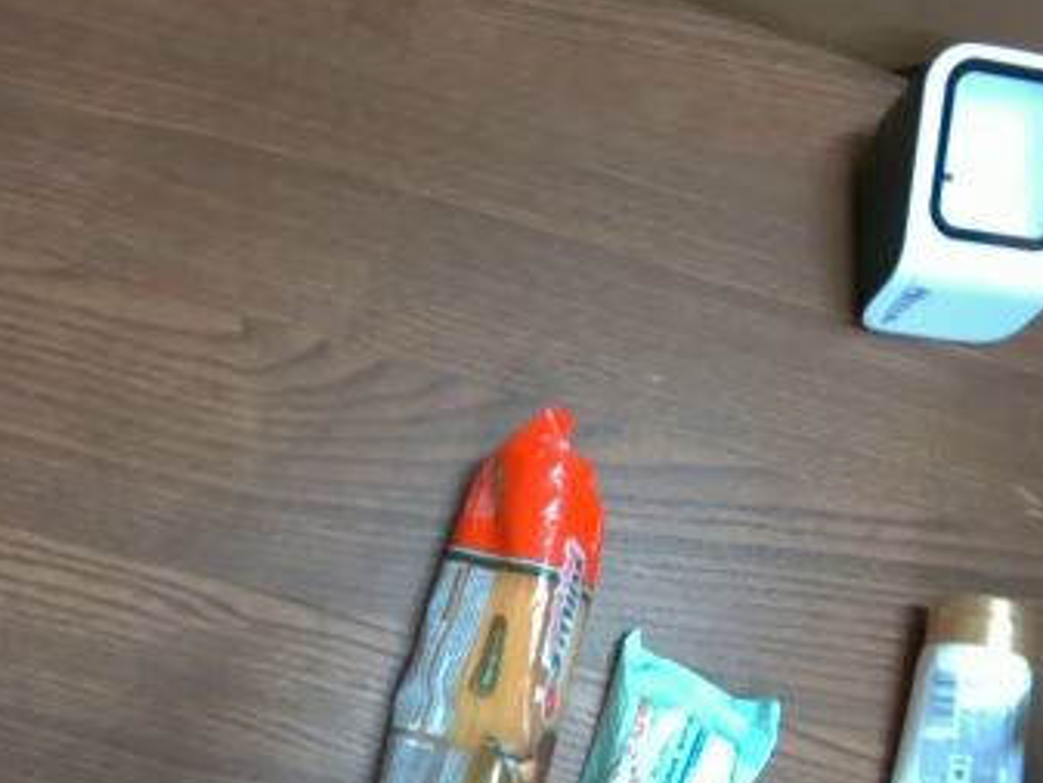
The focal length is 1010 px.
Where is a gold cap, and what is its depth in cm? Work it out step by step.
Pixel: (973, 617)
Edges: (929, 614), (1029, 630)
Span in the image = sqrt((1029 - 929)**2 + (630 - 614)**2) = 101 px
Physical span ~ 4.6 cm
Depth = focal length * physical span / span in the image = 1010 * 4.6 / 101 = 46.0 cm
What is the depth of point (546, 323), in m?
0.498
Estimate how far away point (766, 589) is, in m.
0.489
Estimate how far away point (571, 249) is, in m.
0.510
